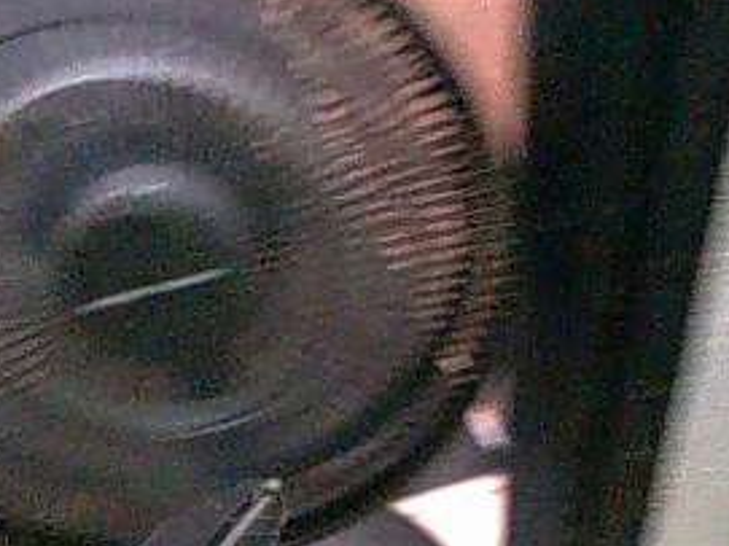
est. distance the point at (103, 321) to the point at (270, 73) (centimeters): 13.8
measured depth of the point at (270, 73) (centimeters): 49.2
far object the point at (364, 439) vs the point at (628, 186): point at (364, 439)
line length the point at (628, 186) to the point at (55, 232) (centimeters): 25.3
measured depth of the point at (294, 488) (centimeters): 57.0
